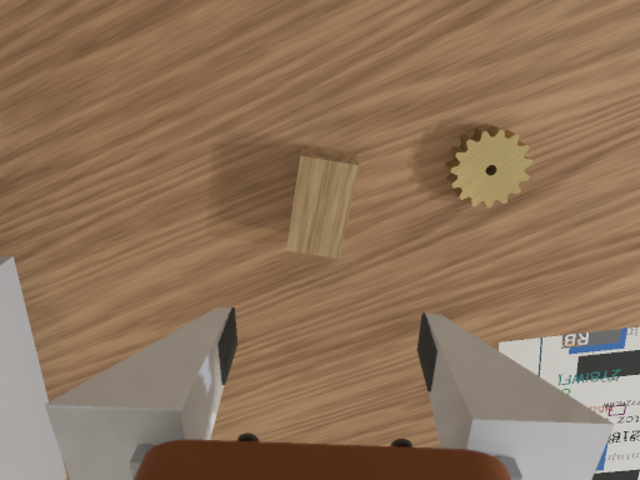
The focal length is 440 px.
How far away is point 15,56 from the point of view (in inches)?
9.29

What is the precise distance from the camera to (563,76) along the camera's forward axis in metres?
0.236

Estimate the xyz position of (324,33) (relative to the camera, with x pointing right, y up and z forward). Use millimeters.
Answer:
(2, 108, 229)

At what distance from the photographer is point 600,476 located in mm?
366

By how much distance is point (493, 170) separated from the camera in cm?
24.9

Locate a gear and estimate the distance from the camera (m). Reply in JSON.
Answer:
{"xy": [499, 171], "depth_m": 0.245}

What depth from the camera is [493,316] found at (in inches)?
11.85

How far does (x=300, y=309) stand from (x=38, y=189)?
0.593 ft

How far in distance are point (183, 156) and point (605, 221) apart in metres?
0.261

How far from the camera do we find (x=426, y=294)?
0.294 m

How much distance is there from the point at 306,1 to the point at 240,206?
119 mm

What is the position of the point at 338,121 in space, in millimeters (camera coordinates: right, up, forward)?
(10, 67, 248)

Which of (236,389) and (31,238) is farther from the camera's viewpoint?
(236,389)

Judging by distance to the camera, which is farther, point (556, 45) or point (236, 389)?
point (236, 389)

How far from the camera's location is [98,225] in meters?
0.277

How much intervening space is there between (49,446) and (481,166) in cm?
38.1

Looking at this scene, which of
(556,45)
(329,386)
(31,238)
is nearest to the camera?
(556,45)

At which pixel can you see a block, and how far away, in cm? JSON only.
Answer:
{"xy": [321, 201], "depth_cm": 24.0}

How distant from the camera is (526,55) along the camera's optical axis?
23.2cm
